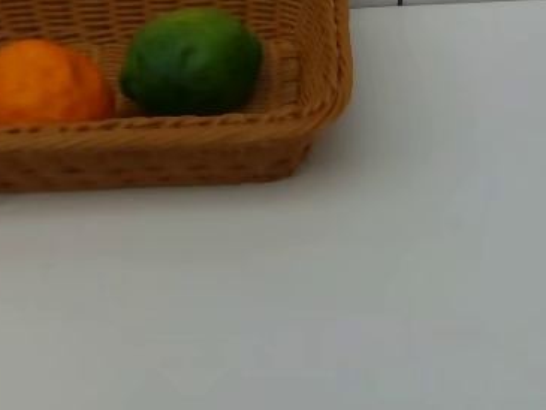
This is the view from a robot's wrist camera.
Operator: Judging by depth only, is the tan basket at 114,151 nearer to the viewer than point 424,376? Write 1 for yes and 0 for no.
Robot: 0
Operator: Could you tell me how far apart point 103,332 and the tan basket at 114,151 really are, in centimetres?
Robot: Close to 10.3 centimetres.
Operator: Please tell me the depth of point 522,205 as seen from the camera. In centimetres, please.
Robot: Its depth is about 52.7 centimetres.
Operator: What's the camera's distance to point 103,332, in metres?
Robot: The camera is 0.485 metres from point 103,332.
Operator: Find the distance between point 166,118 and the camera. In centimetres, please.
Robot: It's roughly 50.5 centimetres from the lens.
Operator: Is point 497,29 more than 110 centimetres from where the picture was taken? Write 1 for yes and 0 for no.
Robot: 0
